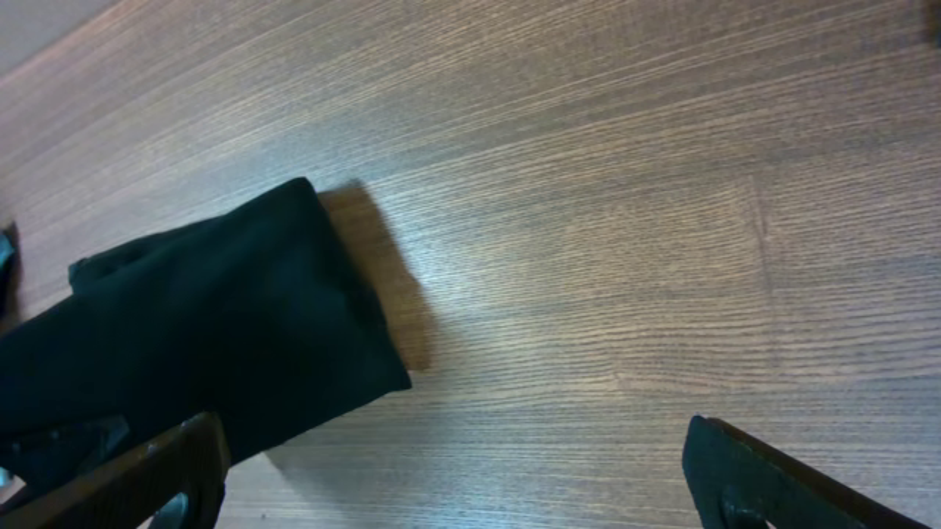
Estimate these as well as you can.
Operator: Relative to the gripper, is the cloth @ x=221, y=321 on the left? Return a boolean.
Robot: true
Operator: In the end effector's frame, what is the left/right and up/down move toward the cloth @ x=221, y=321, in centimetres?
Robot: 14.4 centimetres to the left, 7.5 centimetres down
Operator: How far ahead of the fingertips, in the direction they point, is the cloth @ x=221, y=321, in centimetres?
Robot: ~16.5 centimetres
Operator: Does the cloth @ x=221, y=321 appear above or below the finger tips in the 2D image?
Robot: above
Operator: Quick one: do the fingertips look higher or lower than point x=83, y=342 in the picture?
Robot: lower
